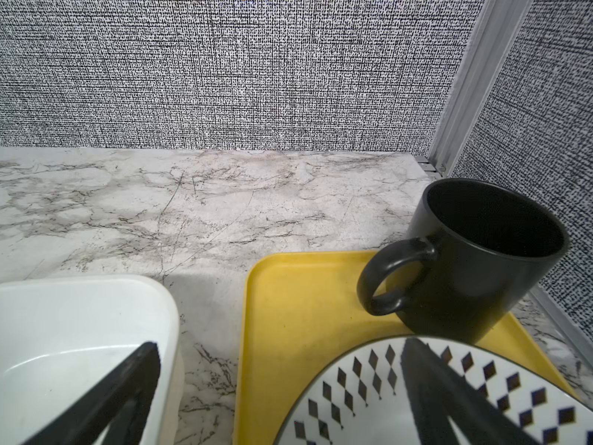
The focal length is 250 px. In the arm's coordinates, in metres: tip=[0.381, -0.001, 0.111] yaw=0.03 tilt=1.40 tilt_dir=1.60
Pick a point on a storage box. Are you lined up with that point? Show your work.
Storage box: at (47, 320)
Going straight down, the gripper lands at: (280, 416)
Offset right in the image ~ -0.174 m
Offset up in the image ~ 0.058 m
Image right, in the arm's axes = (cos(yaw), sin(yaw)) = (cos(0.03), sin(0.03)) = (1.000, 0.030)
Image up, in the arm's axes = (-sin(yaw), cos(yaw)) = (-0.030, 1.000)
Move = offset right * image right + offset up * image up = -0.174 * (1.000, 0.030) + 0.058 * (-0.030, 1.000) = (-0.176, 0.053) m
New position = tip + move = (0.381, -0.001) + (-0.176, 0.053) = (0.205, 0.052) m
Distance to move = sqrt((-0.176)**2 + 0.053**2) = 0.184 m
Lined up (within 0.02 m)? 0.184 >= 0.02, so no
